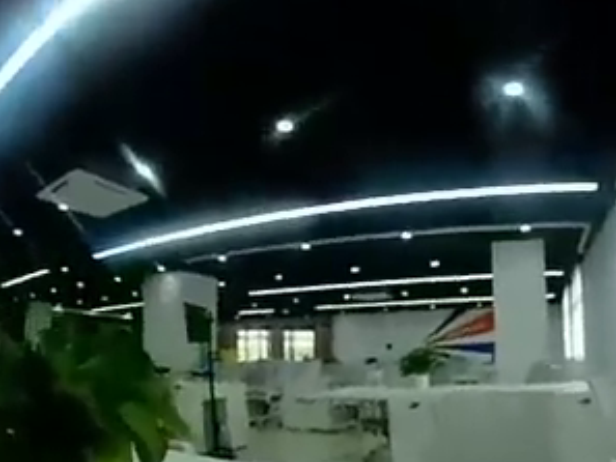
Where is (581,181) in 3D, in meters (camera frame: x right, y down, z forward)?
(2.469, -0.563, 3.502)

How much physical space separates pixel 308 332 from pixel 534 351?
2.643 m

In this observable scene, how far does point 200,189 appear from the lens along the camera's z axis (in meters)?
4.549

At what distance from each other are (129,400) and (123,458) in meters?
0.072

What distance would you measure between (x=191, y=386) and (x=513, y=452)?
11.534 ft

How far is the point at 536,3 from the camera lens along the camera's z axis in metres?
2.030

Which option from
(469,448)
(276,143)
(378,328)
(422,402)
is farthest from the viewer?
(378,328)

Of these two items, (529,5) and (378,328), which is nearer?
(529,5)

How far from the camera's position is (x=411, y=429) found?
272.2 cm

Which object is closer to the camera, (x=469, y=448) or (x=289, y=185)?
(x=469, y=448)

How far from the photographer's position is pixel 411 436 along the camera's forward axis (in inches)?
106.22

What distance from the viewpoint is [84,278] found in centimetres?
537.1

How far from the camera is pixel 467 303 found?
477.6 centimetres

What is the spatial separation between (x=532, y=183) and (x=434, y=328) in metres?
2.049

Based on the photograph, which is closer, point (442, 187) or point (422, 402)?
point (422, 402)

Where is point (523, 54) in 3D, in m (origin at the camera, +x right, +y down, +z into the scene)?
(1.259, -1.202, 2.433)

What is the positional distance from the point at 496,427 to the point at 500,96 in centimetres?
239.6

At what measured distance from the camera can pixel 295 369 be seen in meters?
4.895

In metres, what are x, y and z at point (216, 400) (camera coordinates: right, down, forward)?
(-1.001, 1.617, 4.155)

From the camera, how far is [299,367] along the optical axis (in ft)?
16.069

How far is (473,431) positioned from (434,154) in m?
2.760

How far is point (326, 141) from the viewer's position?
3.713 metres

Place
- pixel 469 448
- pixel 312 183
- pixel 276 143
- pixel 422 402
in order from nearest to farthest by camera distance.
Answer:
1. pixel 469 448
2. pixel 422 402
3. pixel 276 143
4. pixel 312 183
